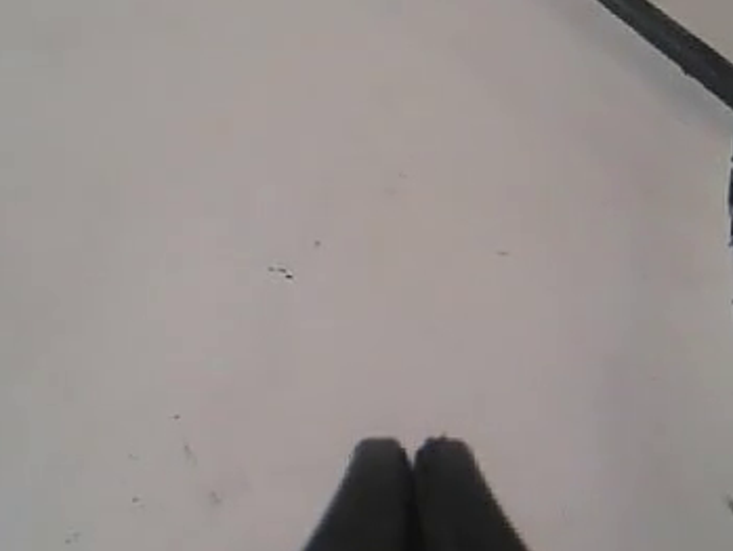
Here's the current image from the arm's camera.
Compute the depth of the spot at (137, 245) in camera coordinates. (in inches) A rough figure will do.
13 inches.
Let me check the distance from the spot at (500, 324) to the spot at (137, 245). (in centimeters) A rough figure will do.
12 centimeters.
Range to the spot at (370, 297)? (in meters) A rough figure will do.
0.31 meters.
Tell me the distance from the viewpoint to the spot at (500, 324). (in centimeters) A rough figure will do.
29 centimeters.
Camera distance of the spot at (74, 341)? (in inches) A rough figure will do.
12 inches.
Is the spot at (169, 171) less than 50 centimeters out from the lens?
Yes.
